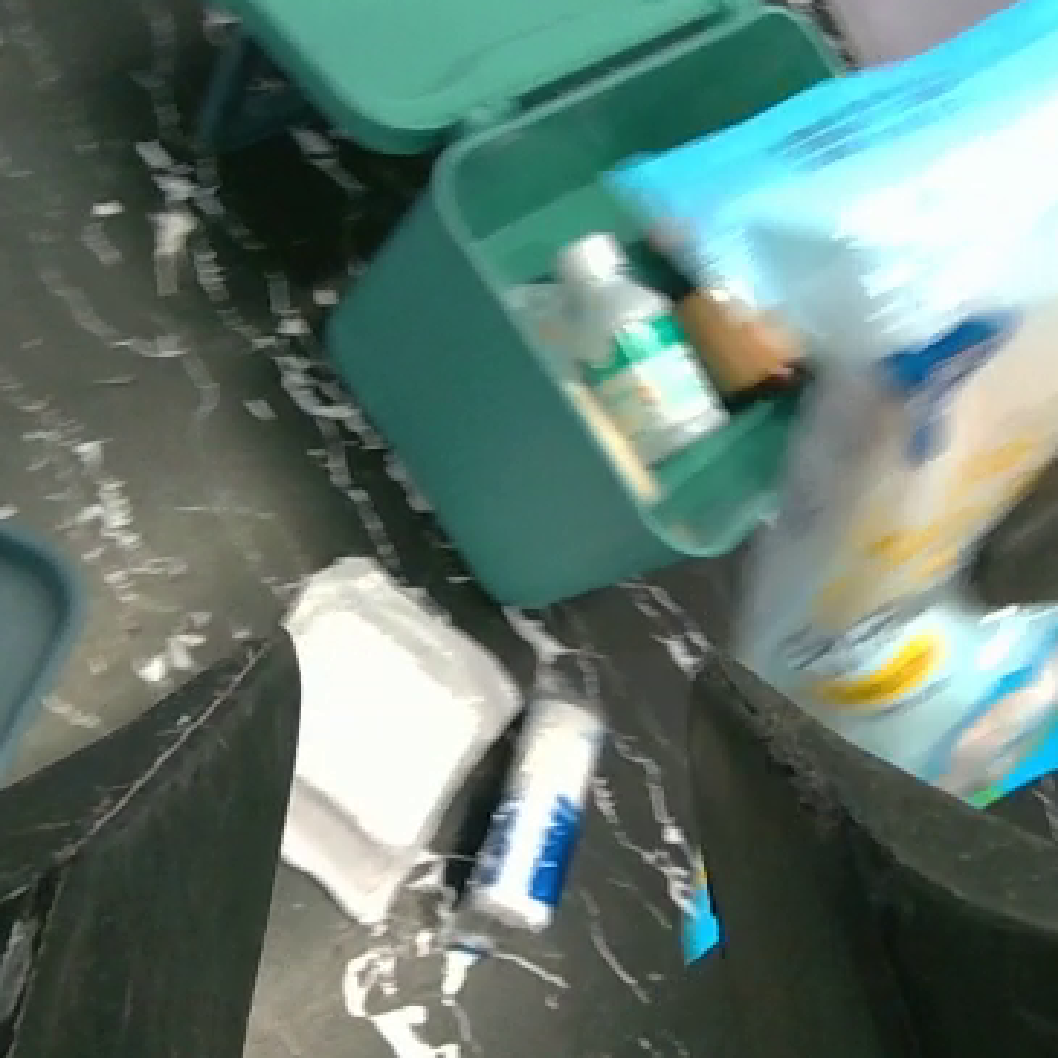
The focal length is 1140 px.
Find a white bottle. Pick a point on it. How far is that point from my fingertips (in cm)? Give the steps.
Where the fingertips would meet: at (487, 671), depth: about 14.9 cm
White bottle: at (642, 372), depth: about 48.2 cm
Forward = object depth - fingertip depth = 48.2 - 14.9 = 33.3 cm
Right of the fingertips: about 6.1 cm
Down from the fingertips: about -8.4 cm
Distance = sqrt(forward^2 + right^2 + down^2) = sqrt(33.3^2 + 6.1^2 + (-8.4)^2) = 34.9 cm
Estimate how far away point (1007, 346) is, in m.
0.130
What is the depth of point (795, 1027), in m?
0.094
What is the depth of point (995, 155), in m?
0.121
